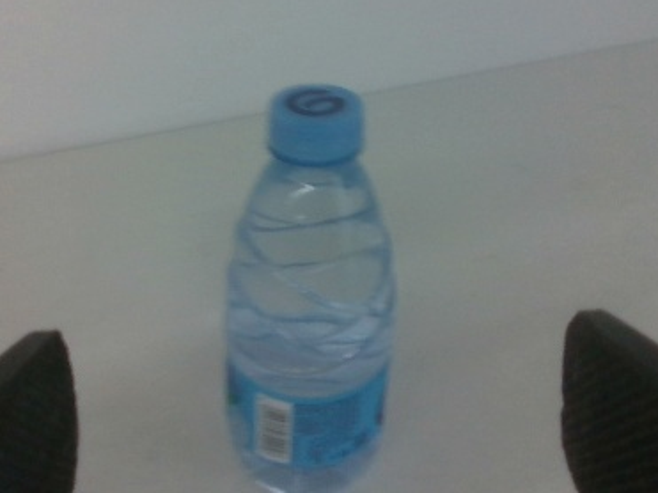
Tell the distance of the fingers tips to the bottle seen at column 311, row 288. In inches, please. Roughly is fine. 6 inches.
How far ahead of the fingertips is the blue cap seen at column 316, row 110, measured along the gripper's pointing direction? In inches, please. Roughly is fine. About 6 inches along the axis.
